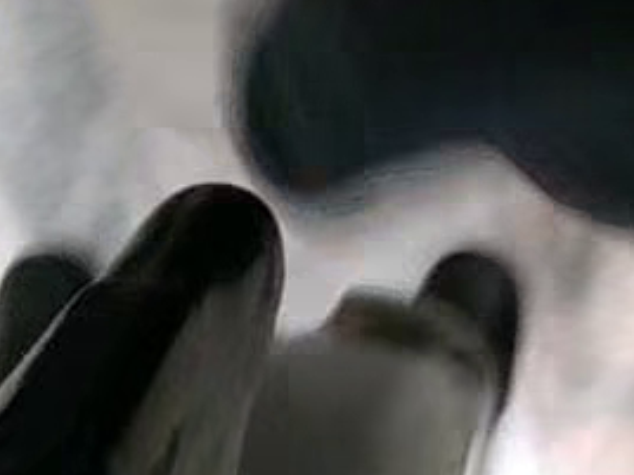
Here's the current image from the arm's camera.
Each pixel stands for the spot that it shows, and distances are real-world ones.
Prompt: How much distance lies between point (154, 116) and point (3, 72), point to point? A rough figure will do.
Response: Roughly 11 cm.

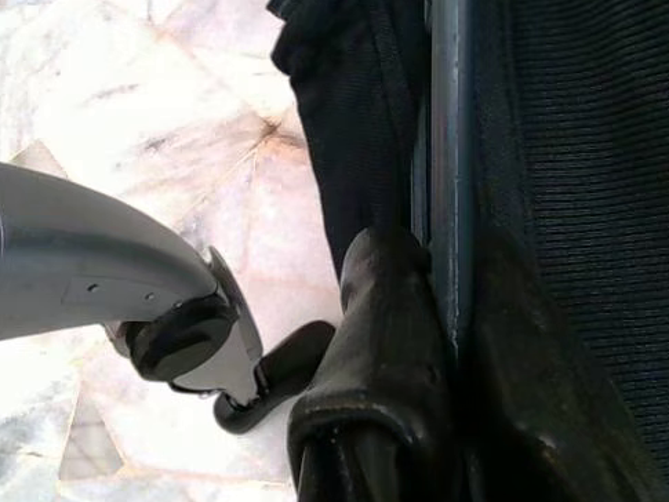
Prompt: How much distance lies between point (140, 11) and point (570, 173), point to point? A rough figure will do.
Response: Roughly 115 cm.

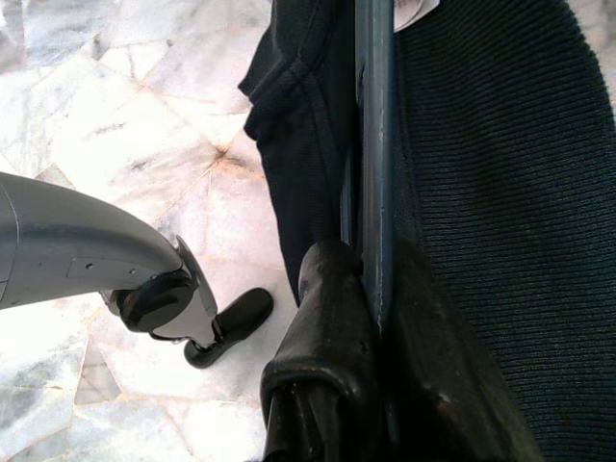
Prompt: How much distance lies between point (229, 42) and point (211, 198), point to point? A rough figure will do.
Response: Roughly 46 cm.

